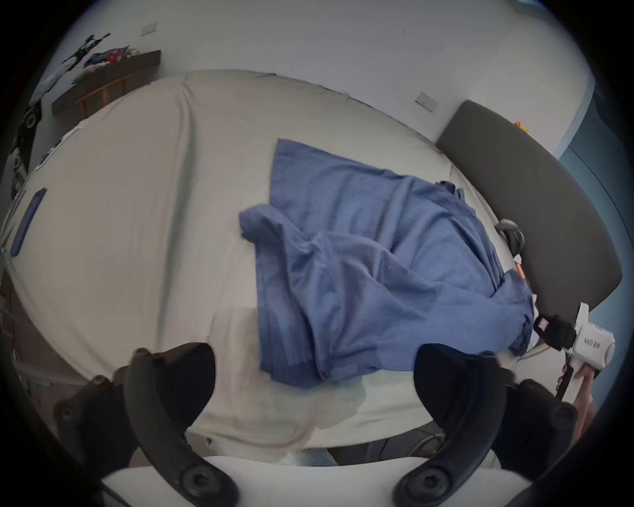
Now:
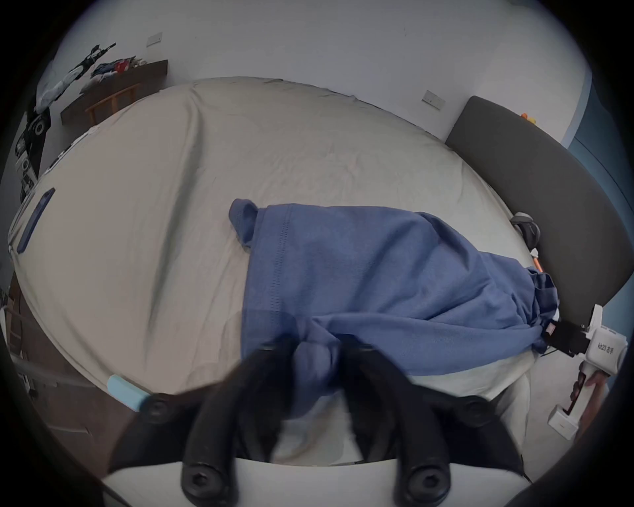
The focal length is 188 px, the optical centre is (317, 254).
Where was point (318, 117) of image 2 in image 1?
[310, 118]
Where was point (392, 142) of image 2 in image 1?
[382, 146]
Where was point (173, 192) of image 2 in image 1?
[170, 202]
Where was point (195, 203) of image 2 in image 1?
[192, 213]
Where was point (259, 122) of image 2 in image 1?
[251, 124]
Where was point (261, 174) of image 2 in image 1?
[254, 183]
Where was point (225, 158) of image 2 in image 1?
[219, 165]
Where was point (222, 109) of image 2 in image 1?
[215, 107]
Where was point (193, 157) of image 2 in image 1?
[187, 163]
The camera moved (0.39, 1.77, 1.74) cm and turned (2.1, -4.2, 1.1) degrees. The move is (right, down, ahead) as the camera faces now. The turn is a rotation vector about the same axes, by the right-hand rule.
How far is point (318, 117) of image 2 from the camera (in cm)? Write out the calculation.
In image 1: (310, 118)
Lens distortion: too large to triangulate
Depth ≈ 41.9 cm
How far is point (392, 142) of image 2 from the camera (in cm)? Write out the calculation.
In image 1: (382, 146)
Lens distortion: too large to triangulate
Depth ≈ 45.3 cm
